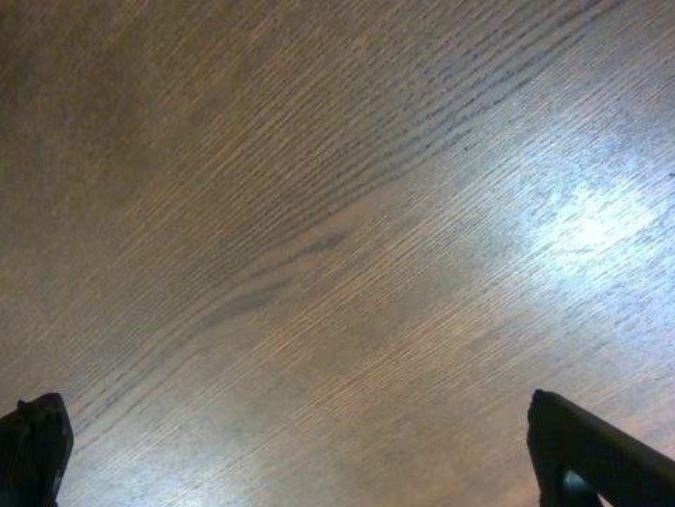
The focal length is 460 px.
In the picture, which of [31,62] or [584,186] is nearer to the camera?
[31,62]

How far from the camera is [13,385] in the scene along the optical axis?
24.8 cm

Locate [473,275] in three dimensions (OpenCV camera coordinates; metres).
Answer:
(0.070, 0.011, 0.248)

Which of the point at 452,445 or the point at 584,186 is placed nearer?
the point at 584,186

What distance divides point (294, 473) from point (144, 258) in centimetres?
17.3

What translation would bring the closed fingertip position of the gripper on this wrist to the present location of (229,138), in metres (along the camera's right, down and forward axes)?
(-0.039, -0.087, 0.111)

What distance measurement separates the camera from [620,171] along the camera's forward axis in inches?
9.19

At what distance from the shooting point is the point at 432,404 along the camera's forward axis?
283 mm

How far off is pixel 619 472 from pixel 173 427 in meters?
0.26

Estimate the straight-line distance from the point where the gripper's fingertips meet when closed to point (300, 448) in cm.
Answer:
21.3

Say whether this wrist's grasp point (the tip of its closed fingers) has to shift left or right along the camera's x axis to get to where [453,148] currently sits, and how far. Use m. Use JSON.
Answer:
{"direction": "right", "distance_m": 0.064}

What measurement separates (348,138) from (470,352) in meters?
0.14

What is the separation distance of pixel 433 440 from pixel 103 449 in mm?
209

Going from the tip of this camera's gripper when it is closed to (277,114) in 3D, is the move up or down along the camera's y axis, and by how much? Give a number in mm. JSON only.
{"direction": "up", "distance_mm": 97}

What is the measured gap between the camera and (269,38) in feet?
0.63

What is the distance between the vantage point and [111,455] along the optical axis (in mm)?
276

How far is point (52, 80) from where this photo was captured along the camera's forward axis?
18.7 cm

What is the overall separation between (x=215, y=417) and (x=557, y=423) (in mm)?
228

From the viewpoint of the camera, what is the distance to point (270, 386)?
266mm

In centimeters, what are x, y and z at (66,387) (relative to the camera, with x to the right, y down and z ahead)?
(-15.9, 7.9, 25.2)

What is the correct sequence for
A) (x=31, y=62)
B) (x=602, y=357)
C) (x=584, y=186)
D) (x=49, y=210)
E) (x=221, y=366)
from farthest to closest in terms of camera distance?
(x=602, y=357) → (x=221, y=366) → (x=584, y=186) → (x=49, y=210) → (x=31, y=62)

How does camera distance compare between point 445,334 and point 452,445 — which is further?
point 452,445

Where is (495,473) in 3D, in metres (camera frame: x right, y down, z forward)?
(0.103, 0.145, 0.313)

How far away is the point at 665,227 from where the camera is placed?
0.25m

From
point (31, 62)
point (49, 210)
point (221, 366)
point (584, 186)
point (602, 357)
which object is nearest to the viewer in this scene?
point (31, 62)

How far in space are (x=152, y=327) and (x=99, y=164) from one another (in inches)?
3.61

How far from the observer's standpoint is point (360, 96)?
0.673ft
